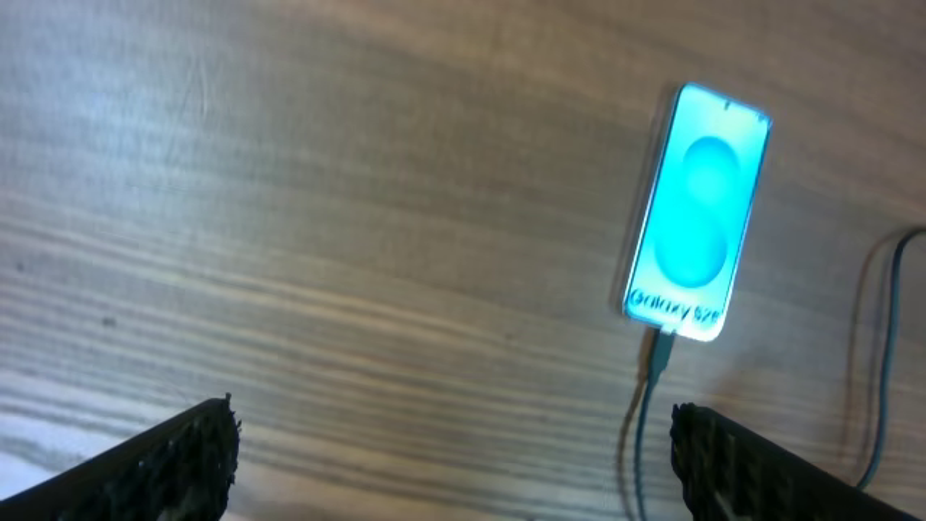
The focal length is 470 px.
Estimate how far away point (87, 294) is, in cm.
21.9
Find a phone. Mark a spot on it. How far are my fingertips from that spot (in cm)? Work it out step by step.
Where the fingertips would meet: pixel (459, 428), depth ≈ 9.5 cm
Phone: pixel (692, 233), depth ≈ 28.5 cm
Ahead = object depth − fingertip depth = 28.5 − 9.5 = 19.0 cm
Right of the fingertips ≈ 14.0 cm
Down from the fingertips ≈ -5.1 cm
Distance = √(ahead² + right² + down²) = √(19.0² + 14.0² + (-5.1)²) = 24.1 cm
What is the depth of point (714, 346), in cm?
30.0
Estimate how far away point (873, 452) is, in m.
0.333
